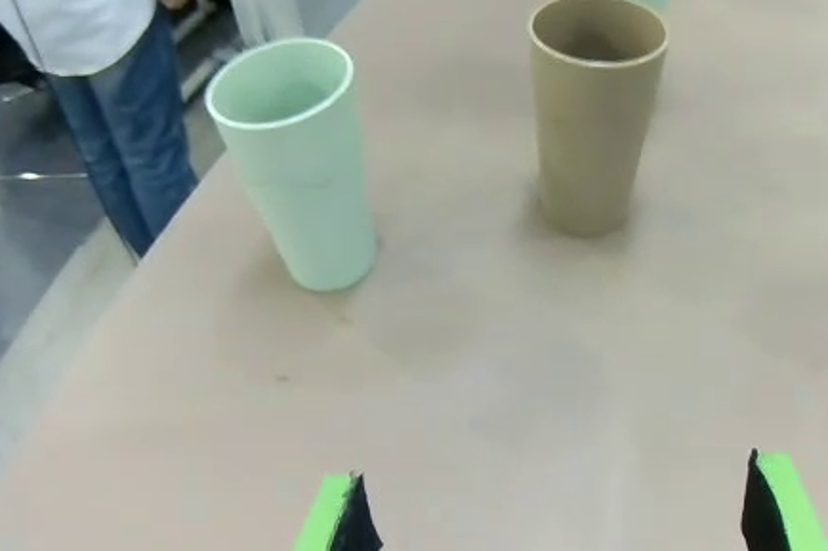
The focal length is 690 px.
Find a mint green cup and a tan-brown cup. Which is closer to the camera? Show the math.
Mint green cup: at (323, 195), depth ≈ 41.5 cm
Tan-brown cup: at (594, 39), depth ≈ 45.6 cm
Comparison: 41.5 < 45.6
Closer: mint green cup
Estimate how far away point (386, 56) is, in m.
0.68
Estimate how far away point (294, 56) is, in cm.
41.2
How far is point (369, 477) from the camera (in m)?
0.40
